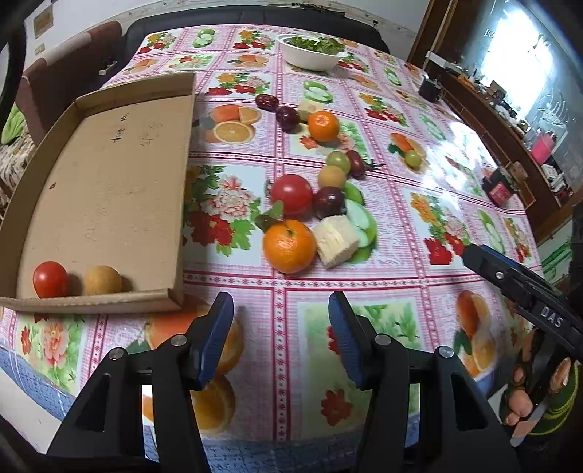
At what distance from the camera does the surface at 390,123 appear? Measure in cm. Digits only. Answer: 29.5
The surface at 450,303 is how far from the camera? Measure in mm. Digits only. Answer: 155
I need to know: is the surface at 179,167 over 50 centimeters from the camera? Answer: no
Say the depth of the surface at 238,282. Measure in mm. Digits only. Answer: 146
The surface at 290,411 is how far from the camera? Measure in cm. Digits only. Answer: 10.1
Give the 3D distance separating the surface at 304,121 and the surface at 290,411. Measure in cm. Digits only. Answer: 28.3
